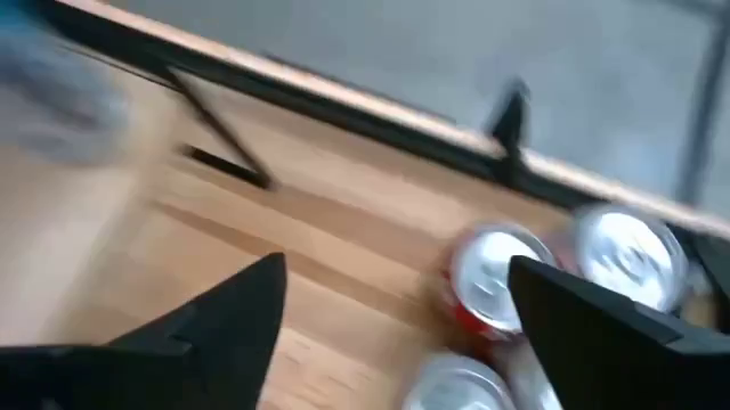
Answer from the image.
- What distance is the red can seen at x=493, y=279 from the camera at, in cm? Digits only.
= 19.6
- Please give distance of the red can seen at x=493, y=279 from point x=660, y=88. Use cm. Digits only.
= 140.7
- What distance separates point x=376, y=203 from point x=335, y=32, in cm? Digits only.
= 116.9
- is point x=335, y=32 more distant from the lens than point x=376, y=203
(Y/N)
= Y.
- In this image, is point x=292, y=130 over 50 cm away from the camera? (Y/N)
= N.
